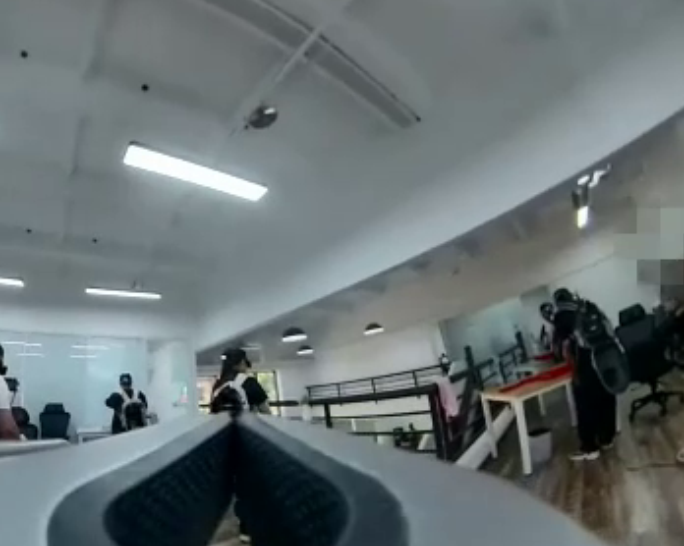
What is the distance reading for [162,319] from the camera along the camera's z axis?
5.155 meters

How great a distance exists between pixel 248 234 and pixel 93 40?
362.0 cm

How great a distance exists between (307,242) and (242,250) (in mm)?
1533

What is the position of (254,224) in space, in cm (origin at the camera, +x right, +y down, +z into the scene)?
(-139.2, -79.5, 464.8)

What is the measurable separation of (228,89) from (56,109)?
5.541 ft

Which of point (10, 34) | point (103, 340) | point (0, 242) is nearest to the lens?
point (10, 34)

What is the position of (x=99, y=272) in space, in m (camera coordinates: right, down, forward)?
(-4.570, -0.001, 4.393)

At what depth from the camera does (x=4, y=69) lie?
3.512 feet

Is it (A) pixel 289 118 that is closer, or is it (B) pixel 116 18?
(B) pixel 116 18

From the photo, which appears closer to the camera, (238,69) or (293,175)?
(238,69)

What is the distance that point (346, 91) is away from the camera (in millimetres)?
2465

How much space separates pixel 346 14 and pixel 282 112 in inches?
45.15

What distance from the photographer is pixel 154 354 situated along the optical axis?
493.6 centimetres

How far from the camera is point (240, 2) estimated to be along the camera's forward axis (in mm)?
1502

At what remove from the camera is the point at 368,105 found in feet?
8.821

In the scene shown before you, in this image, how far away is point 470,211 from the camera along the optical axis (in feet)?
8.771

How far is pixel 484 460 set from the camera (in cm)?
293.3

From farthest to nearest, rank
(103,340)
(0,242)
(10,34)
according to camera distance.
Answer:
(103,340) → (0,242) → (10,34)

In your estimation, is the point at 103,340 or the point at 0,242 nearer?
the point at 0,242

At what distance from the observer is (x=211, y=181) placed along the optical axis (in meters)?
2.155

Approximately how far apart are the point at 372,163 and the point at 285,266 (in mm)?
1776

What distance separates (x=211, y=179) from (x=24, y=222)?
359.1 centimetres

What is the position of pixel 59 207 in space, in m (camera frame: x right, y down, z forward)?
(-3.710, -0.926, 2.739)
